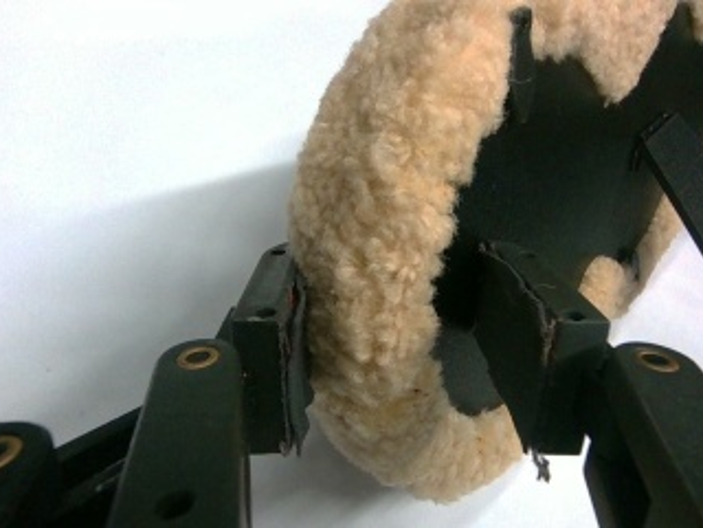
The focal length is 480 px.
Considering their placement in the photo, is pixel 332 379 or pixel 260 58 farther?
pixel 260 58

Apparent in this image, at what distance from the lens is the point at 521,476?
151mm

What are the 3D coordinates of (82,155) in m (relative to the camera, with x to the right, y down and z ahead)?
(-0.092, -0.037, 0.163)

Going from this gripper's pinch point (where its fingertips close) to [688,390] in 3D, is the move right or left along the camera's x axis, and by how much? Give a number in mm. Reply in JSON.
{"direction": "right", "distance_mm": 34}

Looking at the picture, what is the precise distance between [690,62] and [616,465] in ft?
0.581

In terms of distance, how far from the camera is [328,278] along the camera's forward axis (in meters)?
0.085

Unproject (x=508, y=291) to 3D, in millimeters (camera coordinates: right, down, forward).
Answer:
(28, 5, 86)

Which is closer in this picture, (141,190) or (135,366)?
(135,366)

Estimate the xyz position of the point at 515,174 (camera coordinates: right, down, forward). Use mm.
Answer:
(35, -19, 102)

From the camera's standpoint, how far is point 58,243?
142 millimetres

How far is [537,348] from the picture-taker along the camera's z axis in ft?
0.248

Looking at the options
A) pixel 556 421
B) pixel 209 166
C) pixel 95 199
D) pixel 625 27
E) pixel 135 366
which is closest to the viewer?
pixel 556 421

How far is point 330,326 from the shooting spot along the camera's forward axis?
87mm

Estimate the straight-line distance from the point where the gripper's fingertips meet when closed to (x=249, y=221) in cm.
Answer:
7.9

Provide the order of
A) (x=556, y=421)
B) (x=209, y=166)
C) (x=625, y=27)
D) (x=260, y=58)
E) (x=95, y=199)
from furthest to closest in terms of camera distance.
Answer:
(x=260, y=58), (x=209, y=166), (x=95, y=199), (x=625, y=27), (x=556, y=421)

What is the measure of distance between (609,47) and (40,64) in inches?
7.60

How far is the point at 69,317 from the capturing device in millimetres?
131

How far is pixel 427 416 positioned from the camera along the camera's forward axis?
0.316ft

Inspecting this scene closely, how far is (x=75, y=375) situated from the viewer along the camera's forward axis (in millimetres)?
123

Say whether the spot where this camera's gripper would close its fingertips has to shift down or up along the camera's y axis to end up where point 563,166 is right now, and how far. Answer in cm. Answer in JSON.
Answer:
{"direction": "up", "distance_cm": 3.2}

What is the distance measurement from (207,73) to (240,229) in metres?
0.088

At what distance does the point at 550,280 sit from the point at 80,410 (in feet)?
0.374

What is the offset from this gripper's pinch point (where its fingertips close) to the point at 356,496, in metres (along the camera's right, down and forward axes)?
(-0.009, 0.056, 0.017)

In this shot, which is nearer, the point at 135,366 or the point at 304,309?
the point at 304,309

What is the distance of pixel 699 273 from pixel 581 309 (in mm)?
245

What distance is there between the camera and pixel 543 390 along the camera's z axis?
74mm

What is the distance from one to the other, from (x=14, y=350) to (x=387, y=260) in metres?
0.104
